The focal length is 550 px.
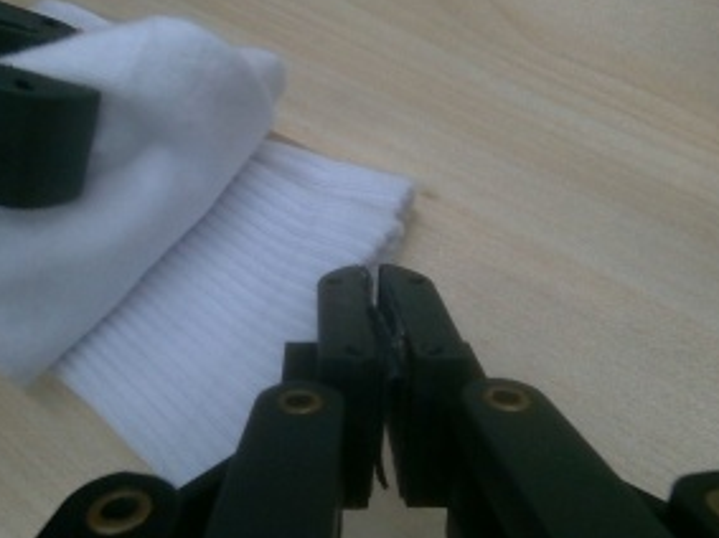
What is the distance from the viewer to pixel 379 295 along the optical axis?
3.59 inches

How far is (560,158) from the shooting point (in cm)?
13.6

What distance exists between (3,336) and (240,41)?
0.333 feet

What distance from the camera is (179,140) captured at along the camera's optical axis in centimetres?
11.4

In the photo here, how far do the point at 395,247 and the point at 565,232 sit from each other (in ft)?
0.13

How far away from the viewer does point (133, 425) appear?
11.1 centimetres

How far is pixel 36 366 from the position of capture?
117mm

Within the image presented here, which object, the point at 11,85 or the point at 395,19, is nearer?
the point at 11,85

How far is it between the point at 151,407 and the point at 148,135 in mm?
57

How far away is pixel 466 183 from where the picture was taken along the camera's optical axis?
137 millimetres

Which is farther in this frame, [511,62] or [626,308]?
[511,62]

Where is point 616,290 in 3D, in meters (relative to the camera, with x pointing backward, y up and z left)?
(-0.126, -0.005, -0.056)

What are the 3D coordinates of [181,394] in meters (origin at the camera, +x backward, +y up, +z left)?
(-0.107, -0.025, 0.035)

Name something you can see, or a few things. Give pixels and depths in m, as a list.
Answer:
- cloth (201, 310): 0.112 m

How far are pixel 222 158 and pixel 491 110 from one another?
71 millimetres

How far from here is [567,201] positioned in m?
0.13

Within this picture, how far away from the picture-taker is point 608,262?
0.419 feet

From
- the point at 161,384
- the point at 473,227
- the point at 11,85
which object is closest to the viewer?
the point at 11,85
